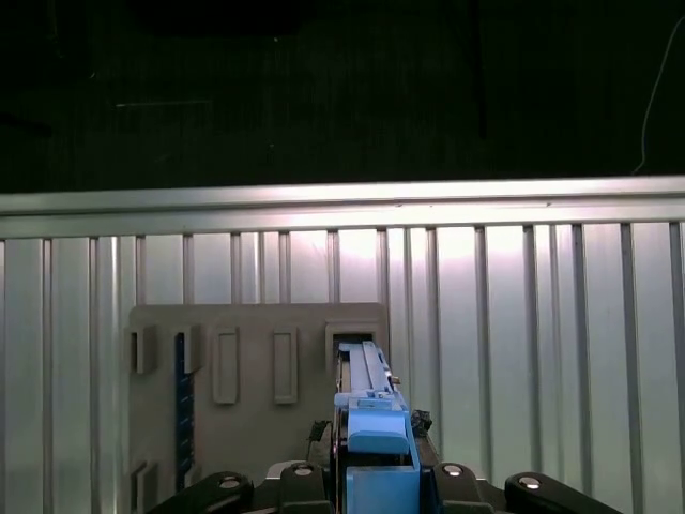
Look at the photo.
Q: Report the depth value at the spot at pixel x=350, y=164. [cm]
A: Somewhere near 115.4cm.
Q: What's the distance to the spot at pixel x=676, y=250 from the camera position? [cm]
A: Looks like 34.3cm.
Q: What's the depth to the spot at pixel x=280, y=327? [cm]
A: It's about 32.9cm away.
